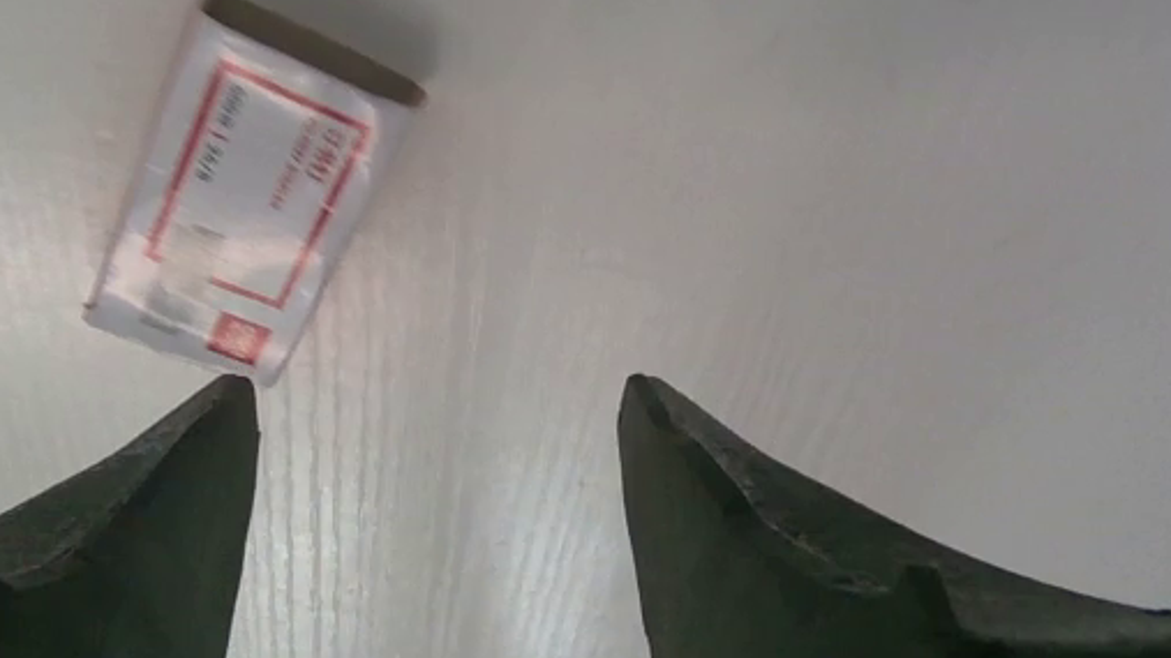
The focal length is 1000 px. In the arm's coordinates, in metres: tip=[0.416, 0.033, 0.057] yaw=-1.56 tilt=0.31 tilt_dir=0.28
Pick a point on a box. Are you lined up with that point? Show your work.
Box: pixel (285, 114)
Where the gripper would land: (456, 227)
Offset right in the picture ≈ -0.028 m
Offset up in the picture ≈ 0.028 m
Picture right, in the arm's axes = (cos(yaw), sin(yaw)) = (cos(-1.56), sin(-1.56)) = (0.011, -1.000)
Picture up, in the arm's axes = (-sin(yaw), cos(yaw)) = (1.000, 0.011)
Move = offset right × picture right + offset up × picture up = -0.028 × (0.011, -1.000) + 0.028 × (1.000, 0.011) = (0.028, 0.028) m
Goal = tip + move = (0.416, 0.033) + (0.028, 0.028) = (0.444, 0.061) m
Distance to move = √(0.028² + 0.028²) = 0.040 m
Lined up (within 0.02 m)? 0.040 ≥ 0.02, so no
